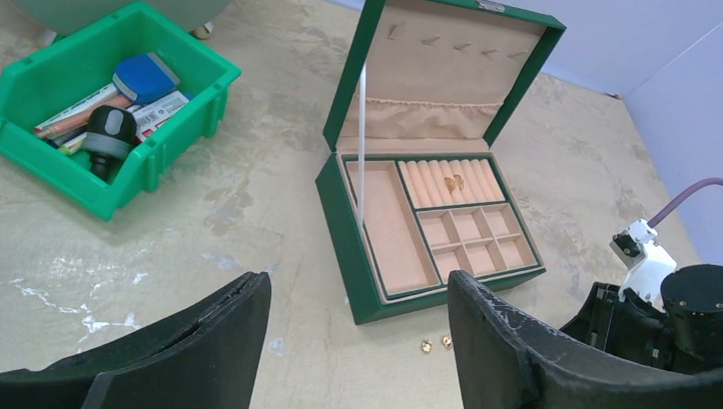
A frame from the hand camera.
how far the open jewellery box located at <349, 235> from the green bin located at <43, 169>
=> 26.4 centimetres
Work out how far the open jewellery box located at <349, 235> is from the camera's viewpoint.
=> 43.2 centimetres
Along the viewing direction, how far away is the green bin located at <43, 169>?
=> 35.7 centimetres
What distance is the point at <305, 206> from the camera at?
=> 47.7 centimetres
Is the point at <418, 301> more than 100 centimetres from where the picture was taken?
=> nope
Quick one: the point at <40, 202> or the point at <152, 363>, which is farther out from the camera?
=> the point at <40, 202>
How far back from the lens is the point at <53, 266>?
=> 35.6 centimetres
